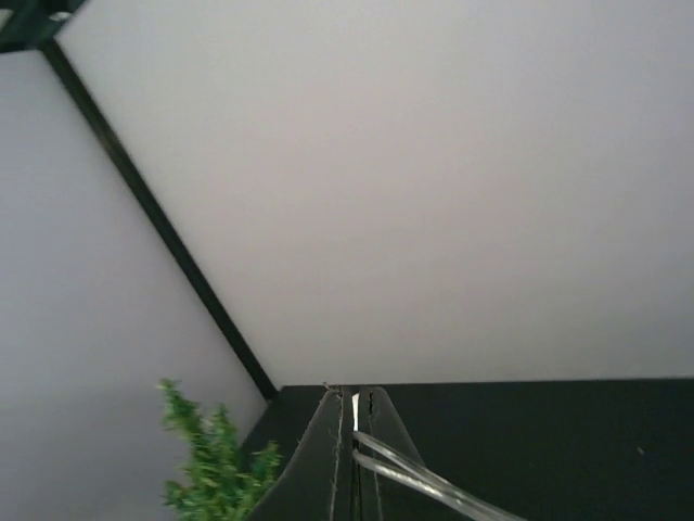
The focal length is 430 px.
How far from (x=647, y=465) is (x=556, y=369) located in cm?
20.7

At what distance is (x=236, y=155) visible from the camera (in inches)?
31.72

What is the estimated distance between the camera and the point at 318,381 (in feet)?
3.530

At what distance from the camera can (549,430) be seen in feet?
2.241

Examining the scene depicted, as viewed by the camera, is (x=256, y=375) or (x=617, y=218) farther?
(x=256, y=375)

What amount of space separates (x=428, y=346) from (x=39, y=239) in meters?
0.772

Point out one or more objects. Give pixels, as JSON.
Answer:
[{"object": "clear wire", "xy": [423, 471]}]

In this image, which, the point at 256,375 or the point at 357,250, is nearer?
the point at 357,250

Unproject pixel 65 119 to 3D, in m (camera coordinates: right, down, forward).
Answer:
(-0.569, -0.291, 0.862)

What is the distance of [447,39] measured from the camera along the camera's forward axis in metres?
0.558

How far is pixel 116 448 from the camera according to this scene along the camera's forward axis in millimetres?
825

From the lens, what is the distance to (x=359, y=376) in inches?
39.22

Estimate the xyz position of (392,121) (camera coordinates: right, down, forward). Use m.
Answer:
(0.075, -0.214, 0.646)

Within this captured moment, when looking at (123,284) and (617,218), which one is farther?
(123,284)

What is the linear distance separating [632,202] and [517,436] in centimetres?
40.5

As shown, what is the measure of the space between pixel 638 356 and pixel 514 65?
0.503 meters

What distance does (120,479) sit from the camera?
0.822 m

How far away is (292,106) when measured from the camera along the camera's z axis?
0.703 meters
